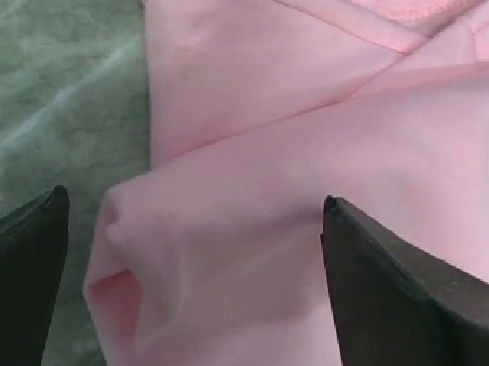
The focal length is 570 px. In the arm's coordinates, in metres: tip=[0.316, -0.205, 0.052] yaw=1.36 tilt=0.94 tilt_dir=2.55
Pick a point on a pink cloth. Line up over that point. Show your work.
Pink cloth: pixel (444, 106)
Spot straight below the gripper: (184, 203)
Gap right in the picture: about 0.084 m
Gap up in the picture: about 0.028 m
Picture right, in the arm's axes = (cos(yaw), sin(yaw)) = (cos(1.36), sin(1.36)) = (0.209, 0.978)
Picture up, in the arm's axes = (-sin(yaw), cos(yaw)) = (-0.978, 0.209)
Move = gap right * picture right + gap up * picture up = 0.084 * (0.209, 0.978) + 0.028 * (-0.978, 0.209) = (-0.010, 0.088) m
Target = tip + move = (0.316, -0.205) + (-0.010, 0.088) = (0.306, -0.117) m
Distance to move = sqrt((-0.010)^2 + 0.088^2) = 0.089 m
Lined up before moving (within 0.02 m)? 0.089 >= 0.02, so no
